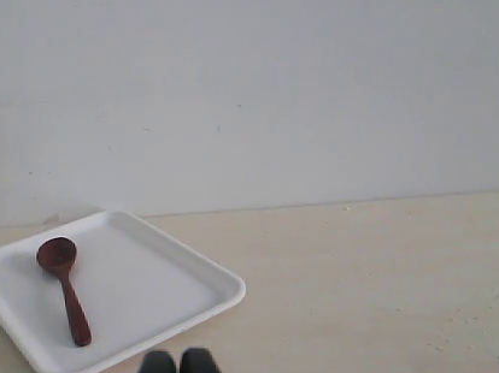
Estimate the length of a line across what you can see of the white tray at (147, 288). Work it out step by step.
Real size ≈ 19.5 cm
Opposite edges: (5, 330), (183, 245)
Size in pixels = √((183 − 5)² + (330 − 245)²) = 197 px
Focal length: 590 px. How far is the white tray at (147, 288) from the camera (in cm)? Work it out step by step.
Depth = focal length × real size / size in pixels = 590 × 19.5 / 197 = 58.4 cm
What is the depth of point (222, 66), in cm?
61.6
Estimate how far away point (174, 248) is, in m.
0.61
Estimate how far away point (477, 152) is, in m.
0.65
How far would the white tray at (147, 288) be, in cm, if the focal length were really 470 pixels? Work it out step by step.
Depth = focal length × real size / size in pixels = 470 × 19.5 / 197 = 46.5 cm
